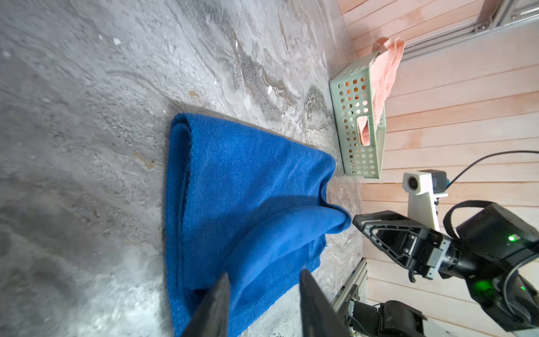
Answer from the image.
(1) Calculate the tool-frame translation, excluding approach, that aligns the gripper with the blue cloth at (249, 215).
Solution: Left by 0.5 inches, down by 1.2 inches
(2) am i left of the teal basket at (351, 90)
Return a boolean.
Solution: True
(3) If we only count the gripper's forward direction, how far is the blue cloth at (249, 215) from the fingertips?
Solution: 3.4 inches
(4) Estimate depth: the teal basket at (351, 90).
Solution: 15.9 inches
